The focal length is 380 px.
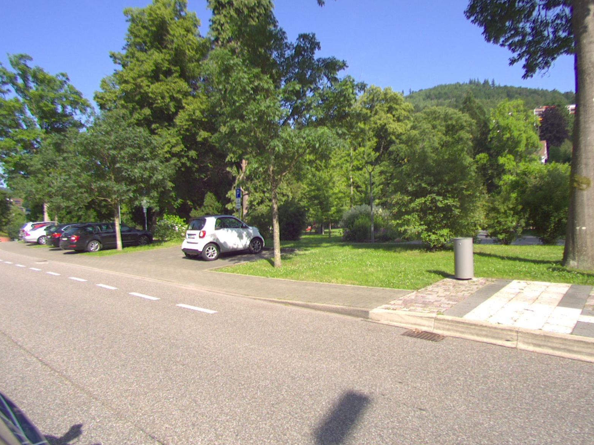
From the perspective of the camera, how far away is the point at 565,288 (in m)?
6.05

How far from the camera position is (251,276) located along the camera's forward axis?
31.8 feet

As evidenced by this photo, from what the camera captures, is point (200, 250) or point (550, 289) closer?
point (550, 289)

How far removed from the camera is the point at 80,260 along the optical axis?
1664cm

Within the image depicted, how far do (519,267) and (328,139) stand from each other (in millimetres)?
4919

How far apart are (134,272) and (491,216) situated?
12.0 m

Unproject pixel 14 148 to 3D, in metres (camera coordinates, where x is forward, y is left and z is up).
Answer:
(35.55, 25.63, 6.57)

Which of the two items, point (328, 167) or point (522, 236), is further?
point (522, 236)

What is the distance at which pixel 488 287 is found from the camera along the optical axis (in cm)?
643

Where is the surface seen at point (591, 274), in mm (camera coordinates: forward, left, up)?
(6975, -5557, -944)

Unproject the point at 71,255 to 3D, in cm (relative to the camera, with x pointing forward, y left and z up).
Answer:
(1939, 1120, -158)

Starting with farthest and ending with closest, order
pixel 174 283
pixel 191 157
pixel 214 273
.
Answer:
1. pixel 191 157
2. pixel 214 273
3. pixel 174 283

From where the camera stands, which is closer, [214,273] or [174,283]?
[174,283]

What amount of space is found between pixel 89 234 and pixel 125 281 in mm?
10830

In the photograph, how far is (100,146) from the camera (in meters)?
16.7

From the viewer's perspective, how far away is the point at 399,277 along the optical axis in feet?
25.7

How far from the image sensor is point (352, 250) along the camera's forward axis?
530 inches

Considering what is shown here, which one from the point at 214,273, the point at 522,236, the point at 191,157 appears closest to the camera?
the point at 214,273

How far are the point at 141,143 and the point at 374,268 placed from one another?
13.1 meters

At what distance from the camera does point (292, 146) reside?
10.0m

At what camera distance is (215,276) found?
394 inches

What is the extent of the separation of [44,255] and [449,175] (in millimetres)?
20135

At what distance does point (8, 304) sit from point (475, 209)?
11.8m
